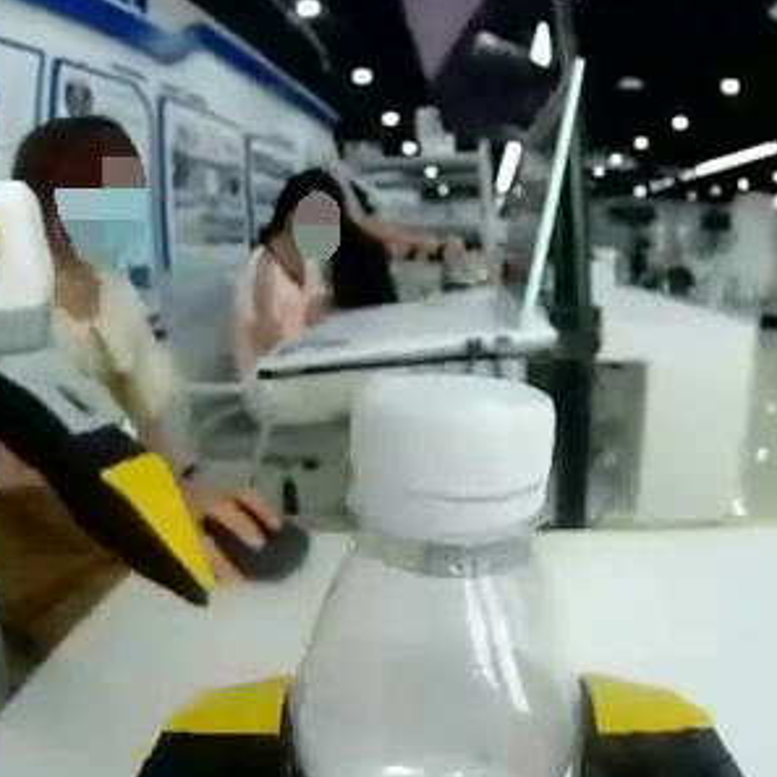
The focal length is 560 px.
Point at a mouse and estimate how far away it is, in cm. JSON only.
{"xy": [270, 563], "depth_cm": 37.6}
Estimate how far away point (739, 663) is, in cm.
26.3
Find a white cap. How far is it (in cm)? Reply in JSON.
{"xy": [451, 451], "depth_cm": 7.8}
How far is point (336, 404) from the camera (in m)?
1.547
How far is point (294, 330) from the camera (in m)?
1.608
